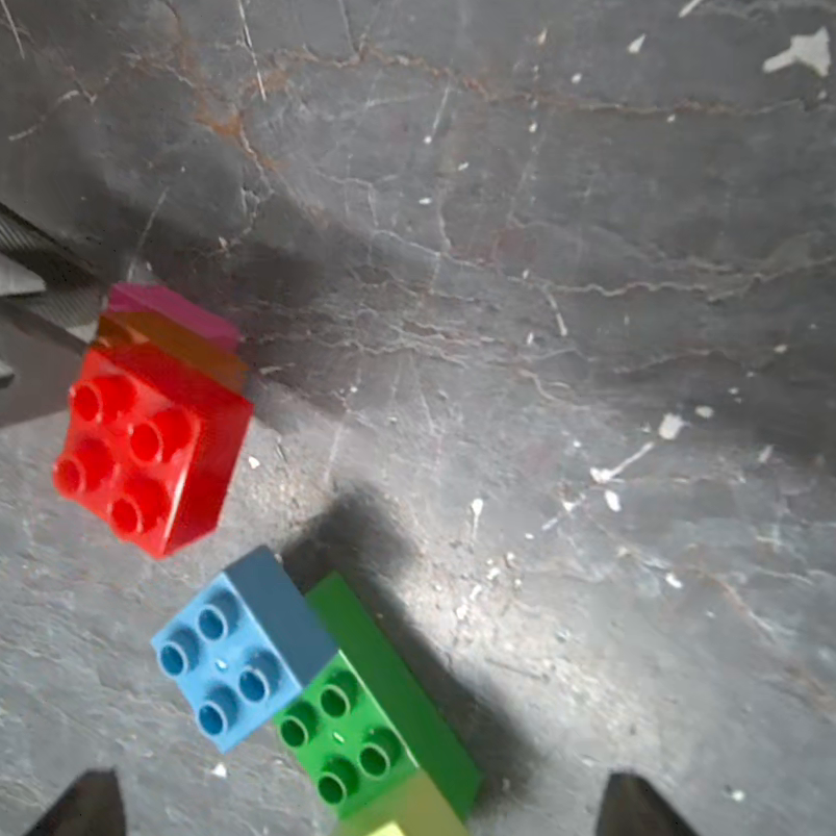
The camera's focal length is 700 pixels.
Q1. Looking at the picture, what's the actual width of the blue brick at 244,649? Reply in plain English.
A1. Around 3.7 cm across.

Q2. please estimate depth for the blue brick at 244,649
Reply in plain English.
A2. It's roughly 16.4 cm from the lens.

